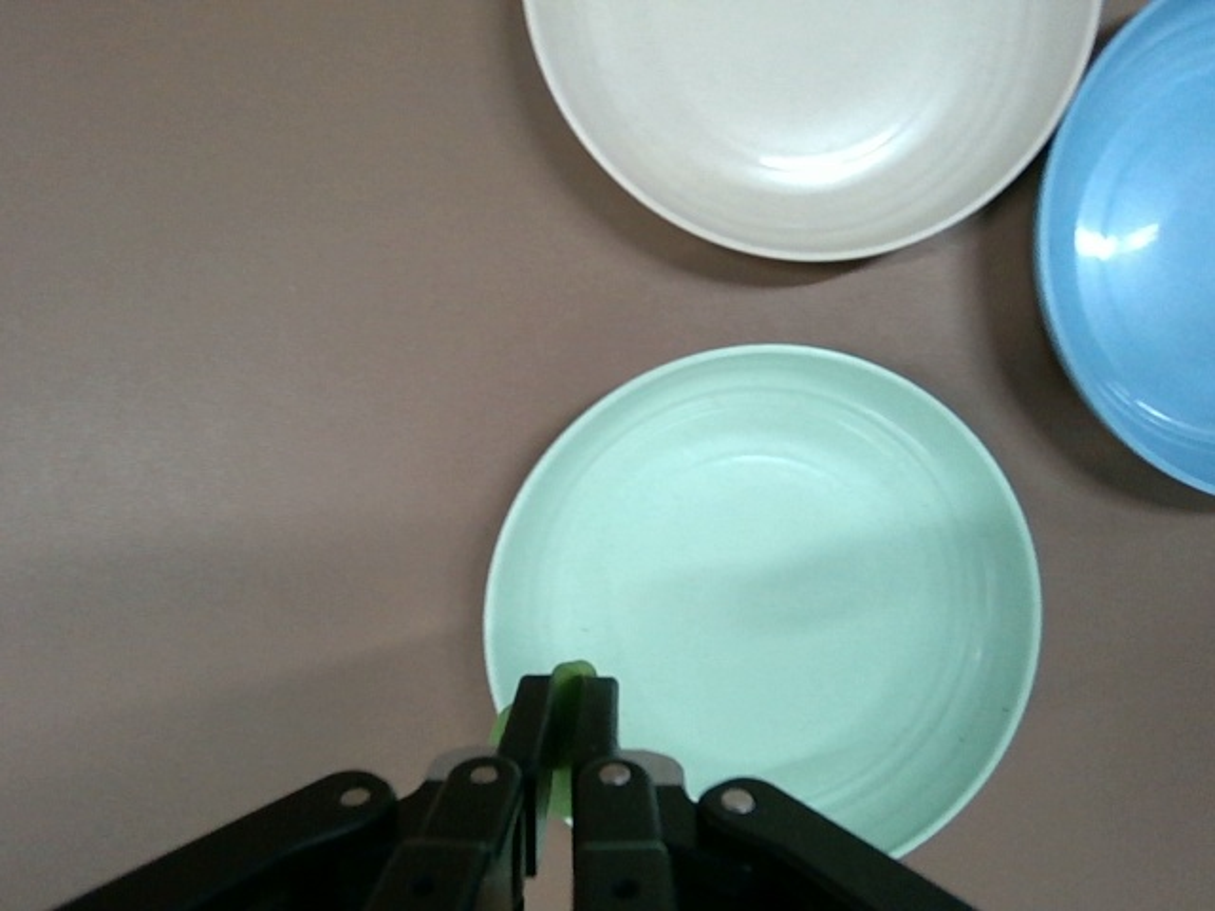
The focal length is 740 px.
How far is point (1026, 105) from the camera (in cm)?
26.2
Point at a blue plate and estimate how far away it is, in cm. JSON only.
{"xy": [1128, 185], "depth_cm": 28.0}
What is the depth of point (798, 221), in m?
0.27
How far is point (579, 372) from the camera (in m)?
0.28
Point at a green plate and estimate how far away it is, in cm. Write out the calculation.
Position in the image: (769, 536)
Opposite edges: (521, 491), (1036, 662)
Apparent span = √((1036 - 521)² + (662 - 491)²) = 543 px
Actual span ≈ 19.4 cm
Depth = focal length × actual span / apparent span = 740 × 19.4 / 543 = 26.4 cm
